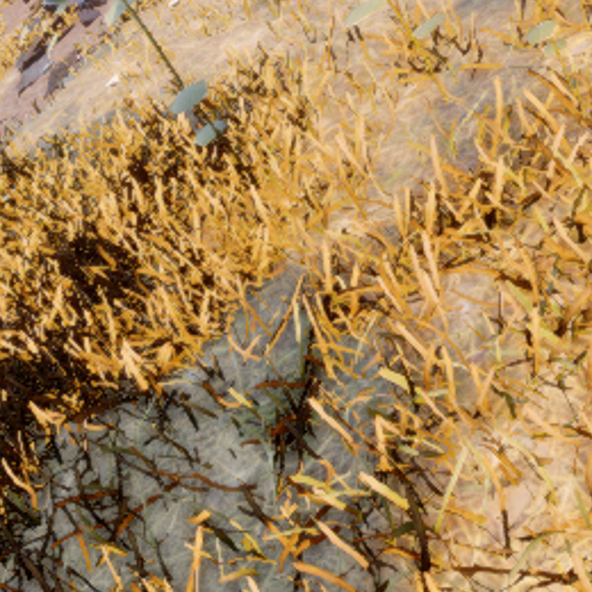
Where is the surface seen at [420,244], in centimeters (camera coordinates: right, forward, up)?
(61, 388, 27)

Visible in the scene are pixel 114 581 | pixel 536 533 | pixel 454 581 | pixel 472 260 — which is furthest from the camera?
pixel 114 581

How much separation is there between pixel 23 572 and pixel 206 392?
1.43 meters

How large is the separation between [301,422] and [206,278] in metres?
1.42

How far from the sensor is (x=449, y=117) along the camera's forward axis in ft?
14.9

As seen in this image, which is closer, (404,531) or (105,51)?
(404,531)

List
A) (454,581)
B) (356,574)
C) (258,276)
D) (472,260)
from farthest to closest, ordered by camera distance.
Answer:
(258,276) → (472,260) → (356,574) → (454,581)

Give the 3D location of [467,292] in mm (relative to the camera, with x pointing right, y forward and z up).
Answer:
(757, 3493, 20)

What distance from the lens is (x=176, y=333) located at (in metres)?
4.47

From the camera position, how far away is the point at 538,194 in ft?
11.5

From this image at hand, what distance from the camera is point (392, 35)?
231 inches

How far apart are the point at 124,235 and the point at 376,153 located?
6.70 feet

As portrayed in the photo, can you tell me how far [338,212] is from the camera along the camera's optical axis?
4492 mm

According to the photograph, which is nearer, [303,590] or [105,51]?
[303,590]

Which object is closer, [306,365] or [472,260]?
[472,260]

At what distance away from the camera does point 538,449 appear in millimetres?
2830

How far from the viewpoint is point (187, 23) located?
9066 mm

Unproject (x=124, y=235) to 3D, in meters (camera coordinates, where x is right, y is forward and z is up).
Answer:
(-1.35, 5.51, 0.47)

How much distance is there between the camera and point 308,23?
6858mm

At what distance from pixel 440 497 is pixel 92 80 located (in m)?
8.43

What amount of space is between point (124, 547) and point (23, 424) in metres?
1.46

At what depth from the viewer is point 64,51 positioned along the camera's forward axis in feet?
54.1

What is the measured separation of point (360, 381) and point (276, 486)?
0.63m
